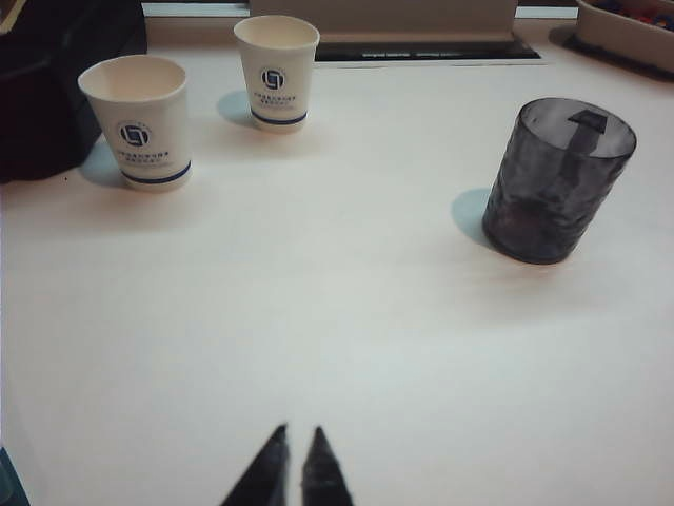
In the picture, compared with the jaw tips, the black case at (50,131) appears higher.
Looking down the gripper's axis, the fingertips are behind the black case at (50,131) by 30.5 cm.
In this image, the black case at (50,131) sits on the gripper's left.
